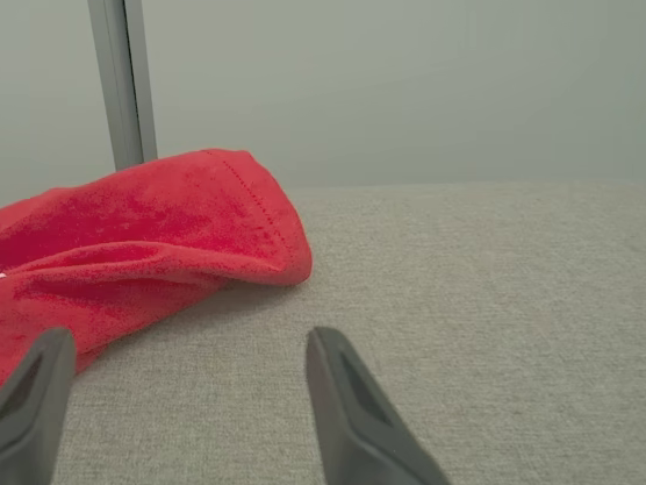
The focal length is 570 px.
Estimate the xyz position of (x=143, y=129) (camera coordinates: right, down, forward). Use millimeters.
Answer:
(-218, -141, 690)

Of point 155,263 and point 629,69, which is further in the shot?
point 629,69

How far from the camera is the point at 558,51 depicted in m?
0.69

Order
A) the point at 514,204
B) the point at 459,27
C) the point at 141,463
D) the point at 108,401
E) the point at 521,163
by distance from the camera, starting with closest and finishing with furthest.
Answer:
the point at 141,463, the point at 108,401, the point at 514,204, the point at 459,27, the point at 521,163

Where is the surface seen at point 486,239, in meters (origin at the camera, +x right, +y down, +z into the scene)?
(0.087, -0.001, 0.352)

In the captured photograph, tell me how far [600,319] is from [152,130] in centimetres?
54.4

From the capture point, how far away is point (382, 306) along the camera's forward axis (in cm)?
27.9

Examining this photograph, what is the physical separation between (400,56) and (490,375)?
500 millimetres

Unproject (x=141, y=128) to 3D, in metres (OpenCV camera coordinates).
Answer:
(-0.221, -0.142, 0.688)

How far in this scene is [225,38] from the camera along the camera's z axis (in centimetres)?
64.6

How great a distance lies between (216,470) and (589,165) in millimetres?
678

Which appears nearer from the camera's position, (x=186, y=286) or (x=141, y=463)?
(x=141, y=463)

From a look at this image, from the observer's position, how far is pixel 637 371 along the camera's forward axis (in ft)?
0.83

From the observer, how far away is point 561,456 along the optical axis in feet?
0.68

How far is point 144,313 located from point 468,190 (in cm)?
27.4

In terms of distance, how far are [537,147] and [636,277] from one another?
0.44m

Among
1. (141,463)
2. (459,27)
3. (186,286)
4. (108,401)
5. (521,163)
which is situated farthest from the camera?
(521,163)

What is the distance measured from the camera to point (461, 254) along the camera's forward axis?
332 mm

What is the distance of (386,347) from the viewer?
0.822ft

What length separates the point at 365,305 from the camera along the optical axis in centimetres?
27.8

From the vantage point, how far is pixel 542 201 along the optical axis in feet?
1.38

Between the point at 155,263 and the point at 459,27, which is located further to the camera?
the point at 459,27

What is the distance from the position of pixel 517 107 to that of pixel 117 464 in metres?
0.64
